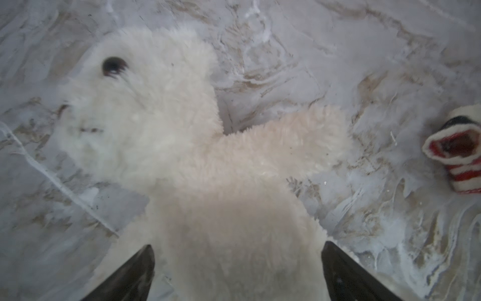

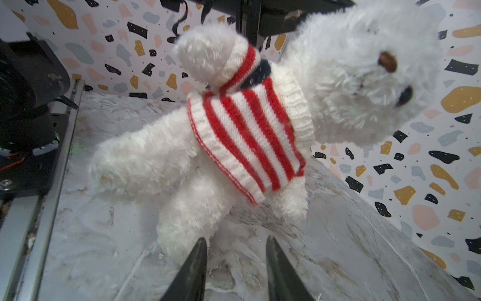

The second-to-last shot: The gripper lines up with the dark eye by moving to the left.
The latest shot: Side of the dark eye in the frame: right.
